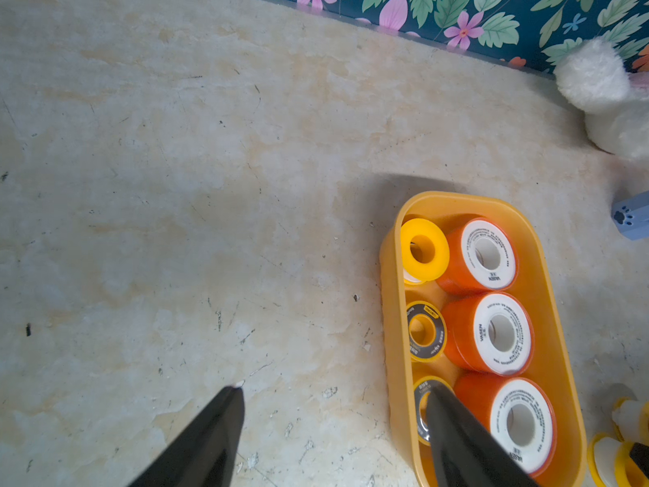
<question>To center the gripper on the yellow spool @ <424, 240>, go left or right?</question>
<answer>Right.</answer>
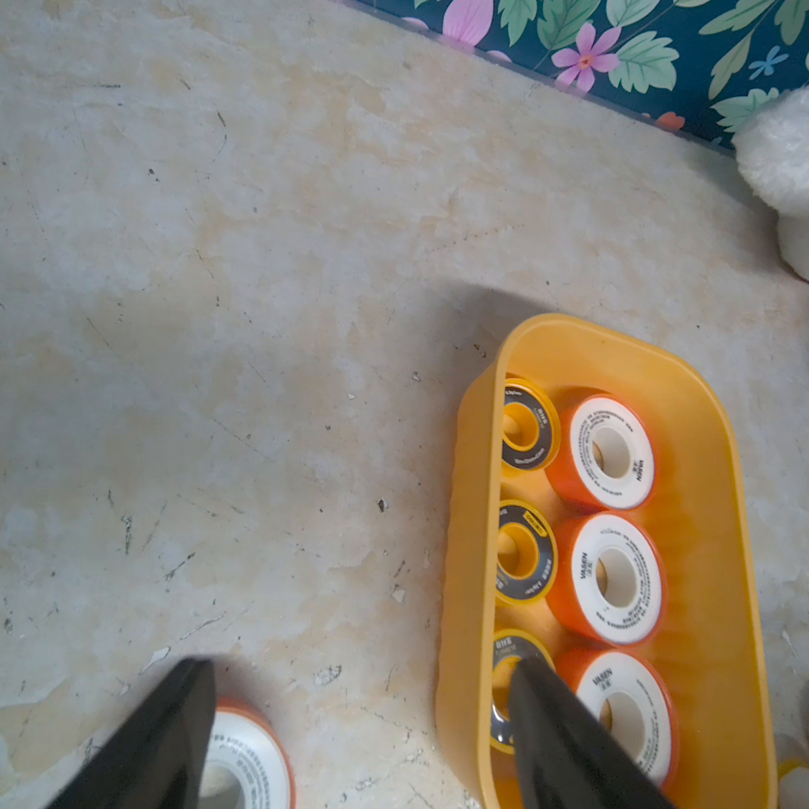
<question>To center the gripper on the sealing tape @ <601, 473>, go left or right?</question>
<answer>Right.</answer>
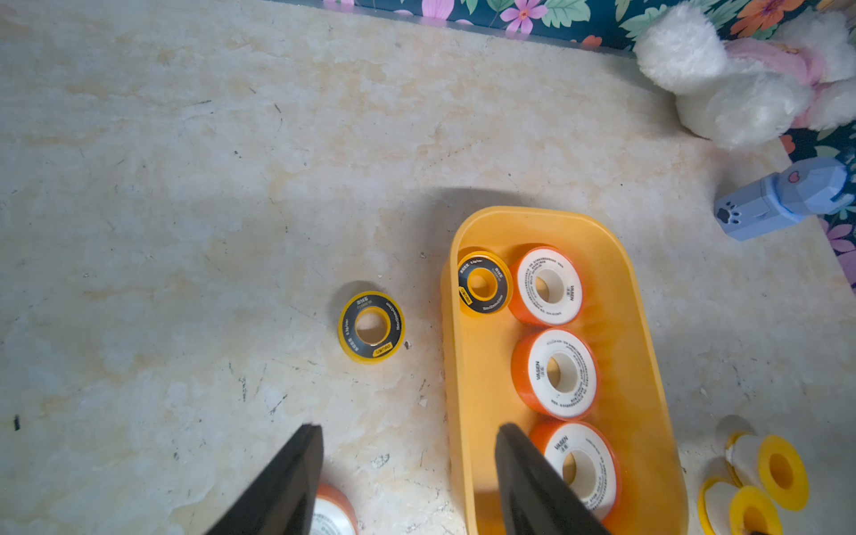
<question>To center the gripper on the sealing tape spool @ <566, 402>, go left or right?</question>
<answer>Right.</answer>
